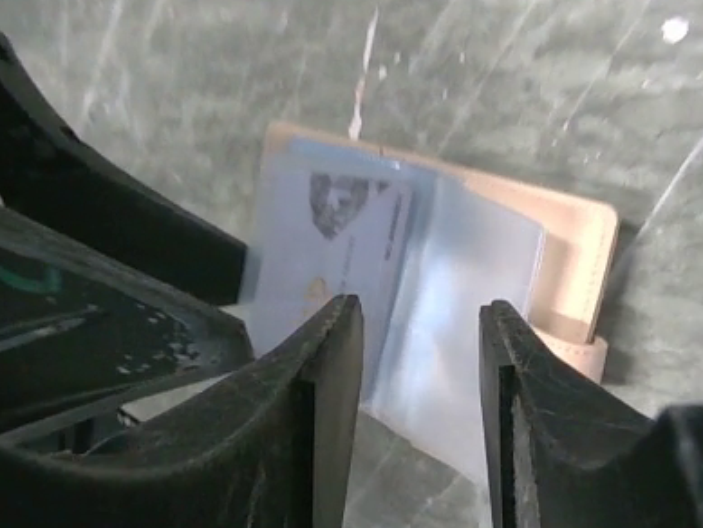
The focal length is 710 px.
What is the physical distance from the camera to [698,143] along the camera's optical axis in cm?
20.2

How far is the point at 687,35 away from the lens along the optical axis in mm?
202

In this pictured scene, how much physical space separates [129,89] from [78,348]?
22.4 centimetres

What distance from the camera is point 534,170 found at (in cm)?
23.7

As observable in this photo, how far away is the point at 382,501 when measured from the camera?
0.944ft

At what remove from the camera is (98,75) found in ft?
1.283

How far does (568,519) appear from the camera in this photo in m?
0.061

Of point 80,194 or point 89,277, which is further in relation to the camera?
point 80,194

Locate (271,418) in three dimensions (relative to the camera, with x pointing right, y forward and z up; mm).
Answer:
(-10, 91, -19)

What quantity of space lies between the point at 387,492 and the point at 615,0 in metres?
0.201

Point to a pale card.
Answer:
(329, 235)

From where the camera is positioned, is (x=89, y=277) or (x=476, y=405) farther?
(x=476, y=405)

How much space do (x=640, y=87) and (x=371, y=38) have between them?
0.110 metres

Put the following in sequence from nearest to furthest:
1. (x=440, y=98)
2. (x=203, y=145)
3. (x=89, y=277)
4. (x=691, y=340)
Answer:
1. (x=89, y=277)
2. (x=691, y=340)
3. (x=440, y=98)
4. (x=203, y=145)

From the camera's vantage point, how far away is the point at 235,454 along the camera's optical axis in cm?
7.7

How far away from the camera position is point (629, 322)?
21.9 cm

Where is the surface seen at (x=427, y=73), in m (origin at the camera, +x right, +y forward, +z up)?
(0.028, 0.262, 0.071)
